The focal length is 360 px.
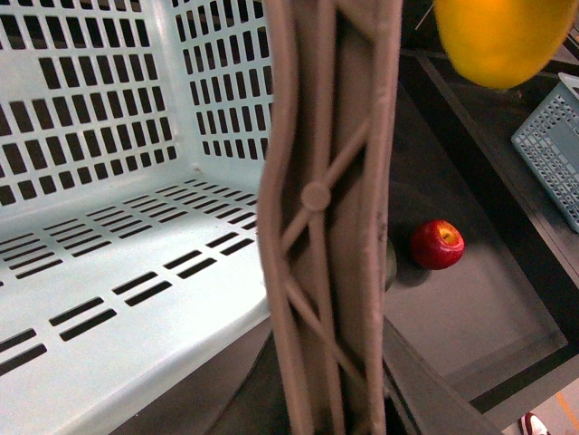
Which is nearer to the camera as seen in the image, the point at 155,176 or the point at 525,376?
the point at 155,176

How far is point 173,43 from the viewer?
0.29 meters

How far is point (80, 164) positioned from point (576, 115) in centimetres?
103.1

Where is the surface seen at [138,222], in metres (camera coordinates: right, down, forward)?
(-0.119, 0.000, 0.286)

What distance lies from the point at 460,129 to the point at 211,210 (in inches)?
27.59

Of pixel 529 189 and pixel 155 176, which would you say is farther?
pixel 529 189

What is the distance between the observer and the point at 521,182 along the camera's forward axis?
0.87 meters

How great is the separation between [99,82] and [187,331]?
0.22m

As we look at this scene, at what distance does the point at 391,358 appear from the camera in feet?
0.23

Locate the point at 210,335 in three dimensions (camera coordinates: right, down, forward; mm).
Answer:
(-30, 43, 136)

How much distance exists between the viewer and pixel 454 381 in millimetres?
498

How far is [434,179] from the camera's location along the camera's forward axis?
0.74 m

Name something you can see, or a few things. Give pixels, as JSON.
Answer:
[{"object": "grey-brown handle", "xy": [330, 226]}]

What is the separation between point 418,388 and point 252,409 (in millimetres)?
30

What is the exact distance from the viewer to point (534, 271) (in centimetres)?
68.7

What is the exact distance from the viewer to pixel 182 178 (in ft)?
1.12

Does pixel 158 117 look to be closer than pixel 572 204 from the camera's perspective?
Yes

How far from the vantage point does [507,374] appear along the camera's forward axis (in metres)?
0.54
